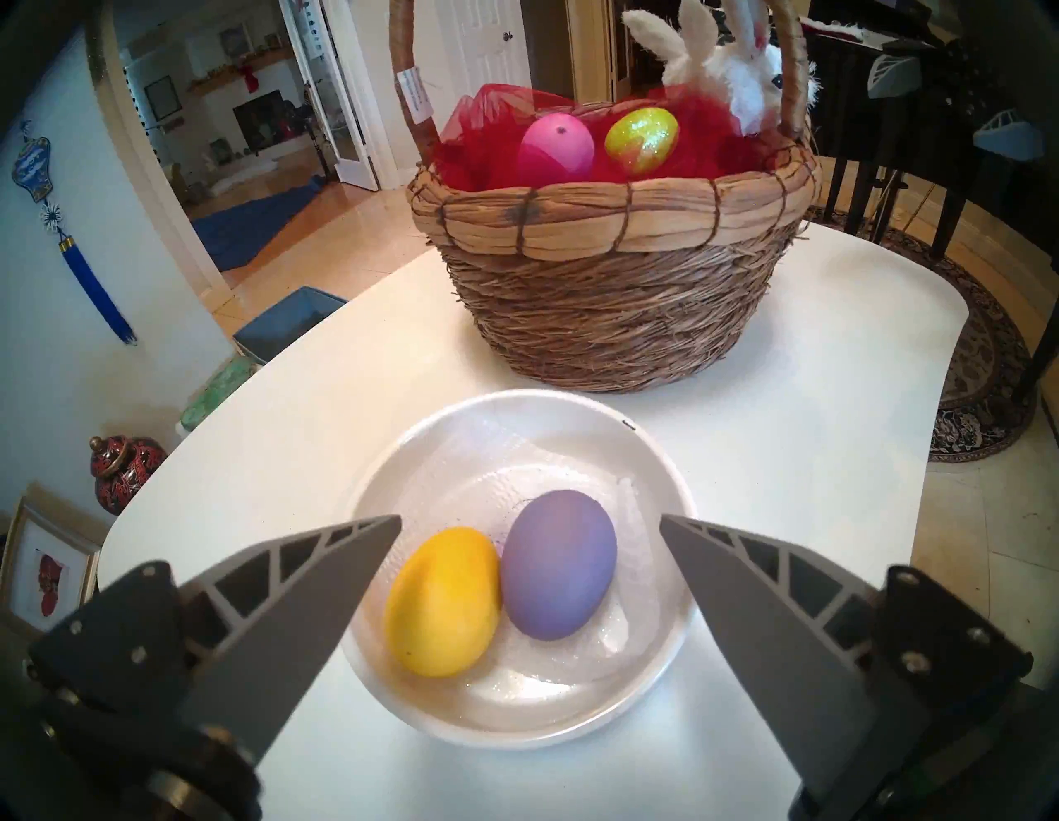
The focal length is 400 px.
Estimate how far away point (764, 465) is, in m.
0.21
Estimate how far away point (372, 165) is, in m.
2.95
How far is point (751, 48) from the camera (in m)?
0.18
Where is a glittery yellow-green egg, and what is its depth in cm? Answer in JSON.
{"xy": [643, 141], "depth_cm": 20.0}
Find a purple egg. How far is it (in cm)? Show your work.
Location: (559, 574)
Edges: (527, 636), (586, 494)
Size in pixels = √((586 - 527)² + (636 - 494)²) = 154 px
Actual size ≈ 5.3 cm
Distance from the camera = focal length · actual size / size in pixels = 400 · 5.3 / 154 = 13.8 cm
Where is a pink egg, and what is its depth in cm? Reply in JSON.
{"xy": [552, 148], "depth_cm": 18.9}
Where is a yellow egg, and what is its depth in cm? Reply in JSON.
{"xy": [441, 602], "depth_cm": 13.1}
